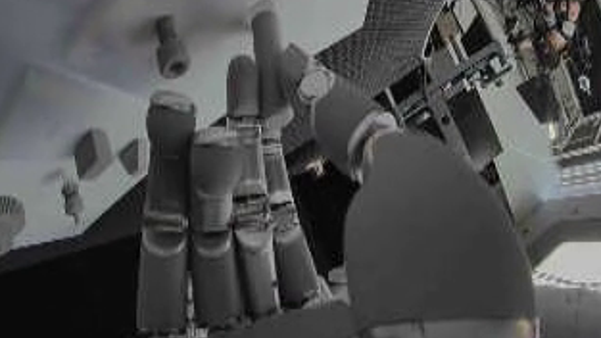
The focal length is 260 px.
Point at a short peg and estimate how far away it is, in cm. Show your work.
Location: (171, 47)
Edge pixels: (170, 15), (173, 77)
Size in pixels = sqrt((173 - 170)^2 + (77 - 15)^2) = 62 px
True size: about 2.2 cm
Distance from the camera = focal length * true size / size in pixels = 260 * 2.2 / 62 = 9.2 cm
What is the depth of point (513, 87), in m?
2.667
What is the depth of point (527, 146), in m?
2.801
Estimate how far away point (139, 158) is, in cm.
14.8
